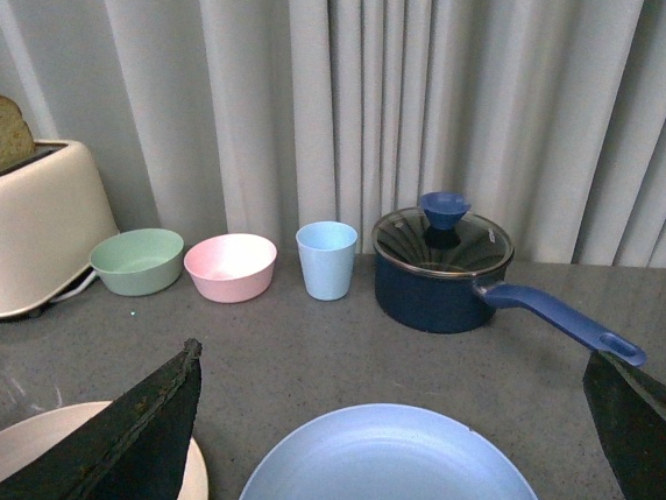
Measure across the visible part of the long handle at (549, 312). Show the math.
Real span ≈ 16.4 cm
Endpoints: (486, 285), (645, 354)
Apparent span = √((645 - 486)² + (354 - 285)²) = 173 px
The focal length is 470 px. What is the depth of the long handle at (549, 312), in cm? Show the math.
Distance from the camera = focal length × real span / apparent span = 470 × 16.4 / 173 = 44.6 cm
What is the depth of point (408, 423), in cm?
40.3
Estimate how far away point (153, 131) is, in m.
0.610
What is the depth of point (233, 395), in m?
0.453
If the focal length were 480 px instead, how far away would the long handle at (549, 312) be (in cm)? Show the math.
Distance from the camera = focal length × real span / apparent span = 480 × 16.4 / 173 = 45.5 cm
